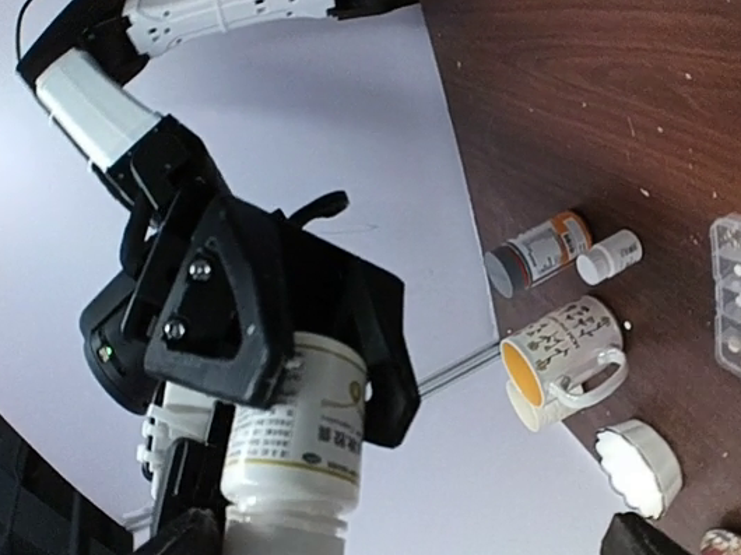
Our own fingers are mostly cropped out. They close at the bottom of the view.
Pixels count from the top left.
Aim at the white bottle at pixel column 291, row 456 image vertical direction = up
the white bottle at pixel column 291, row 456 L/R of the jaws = left
